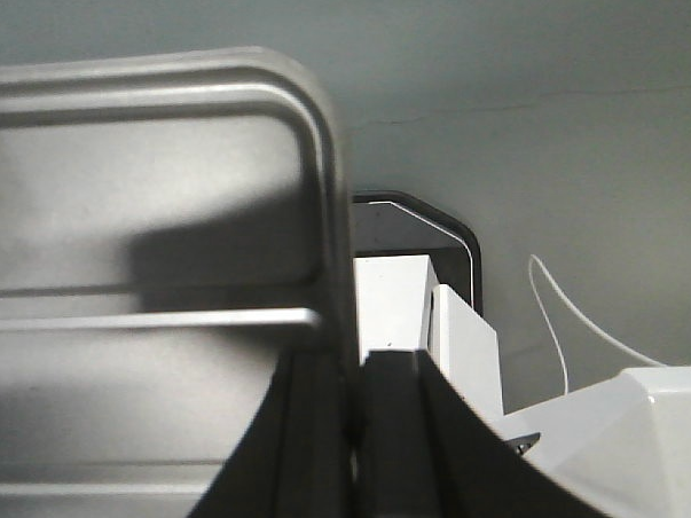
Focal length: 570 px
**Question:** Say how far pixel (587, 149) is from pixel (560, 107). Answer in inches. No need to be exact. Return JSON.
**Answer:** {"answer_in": 3}

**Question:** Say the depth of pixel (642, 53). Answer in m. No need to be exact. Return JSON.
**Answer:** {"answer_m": 0.88}

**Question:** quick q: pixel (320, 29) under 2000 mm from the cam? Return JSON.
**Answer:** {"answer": true}

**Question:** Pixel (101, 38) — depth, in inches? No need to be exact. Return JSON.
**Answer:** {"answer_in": 47}

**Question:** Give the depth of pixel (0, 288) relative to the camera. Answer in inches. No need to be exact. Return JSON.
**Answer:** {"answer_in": 6}

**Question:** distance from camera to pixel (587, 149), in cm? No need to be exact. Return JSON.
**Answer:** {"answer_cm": 89}

